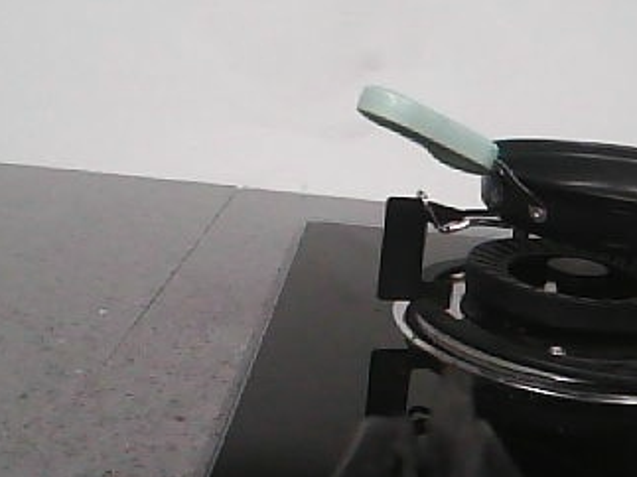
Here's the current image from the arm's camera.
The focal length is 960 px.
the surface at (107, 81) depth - 73.7 centimeters
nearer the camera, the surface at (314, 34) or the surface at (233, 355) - The surface at (233, 355)
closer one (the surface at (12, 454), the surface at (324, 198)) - The surface at (12, 454)
